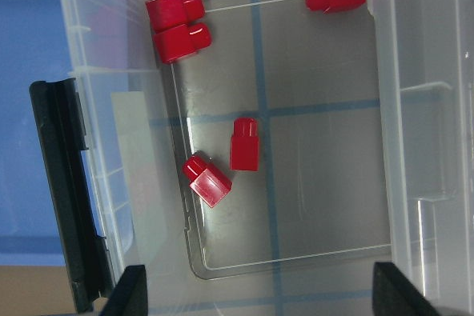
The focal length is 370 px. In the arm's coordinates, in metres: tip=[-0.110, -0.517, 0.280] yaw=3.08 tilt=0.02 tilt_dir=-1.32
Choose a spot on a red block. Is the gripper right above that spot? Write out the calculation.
Red block: at (243, 141)
Spot straight below the gripper: (243, 170)
Error right in the picture ≈ 0.000 m
Error up in the picture ≈ 0.032 m
Picture right, in the arm's axes = (cos(yaw), sin(yaw)) = (cos(3.08), sin(3.08)) = (-0.998, 0.062)
Picture up, in the arm's axes = (-sin(yaw), cos(yaw)) = (-0.062, -0.998)
Move = error right × picture right + error up × picture up = 0.000 × (-0.998, 0.062) + 0.032 × (-0.062, -0.998) = (-0.002, -0.032) m
Target = tip + move = (-0.110, -0.517) + (-0.002, -0.032) = (-0.112, -0.549) m
Distance to move = √((-0.002)² + (-0.032)²) = 0.032 m
Lined up (within 0.02 m)? 0.032 ≥ 0.02, so no
